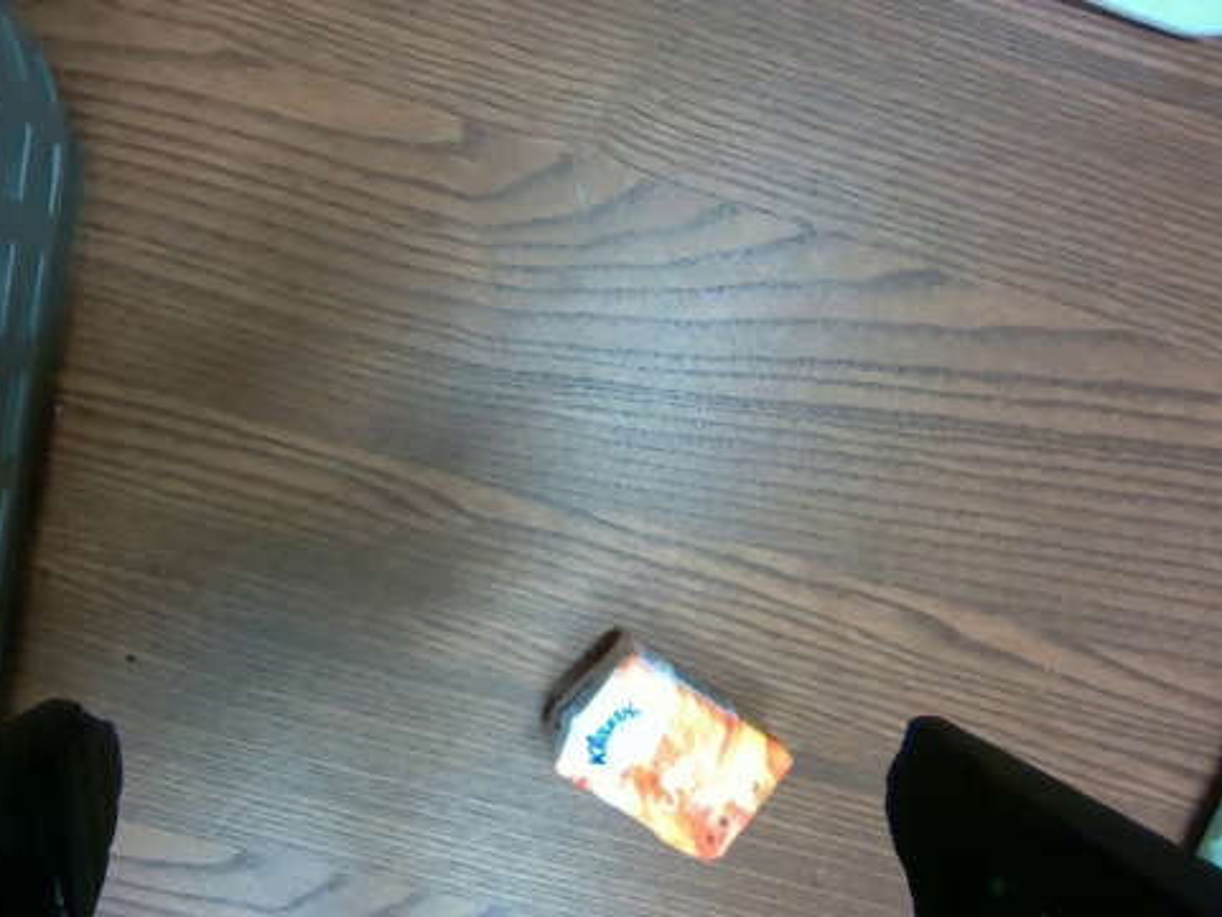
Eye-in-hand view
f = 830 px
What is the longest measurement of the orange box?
0.080m.
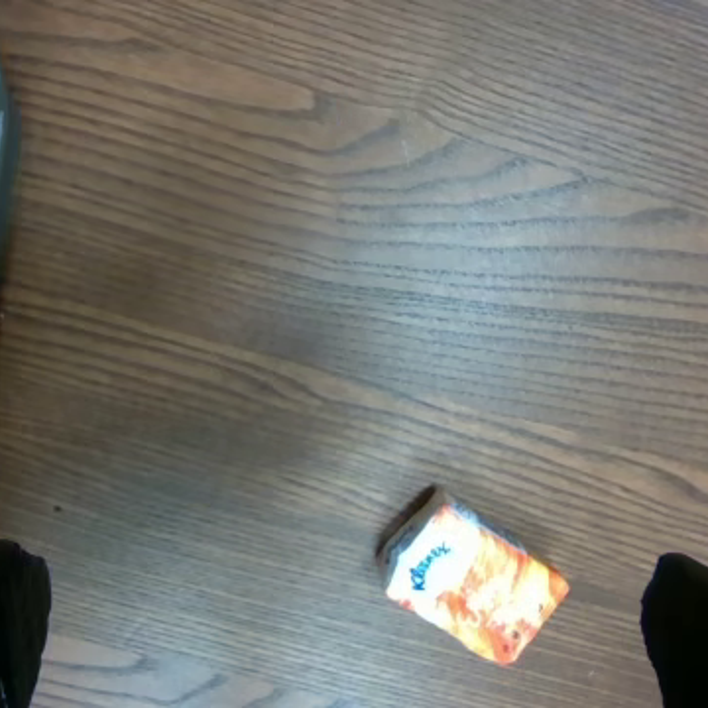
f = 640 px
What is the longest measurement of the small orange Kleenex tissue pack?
0.080m.
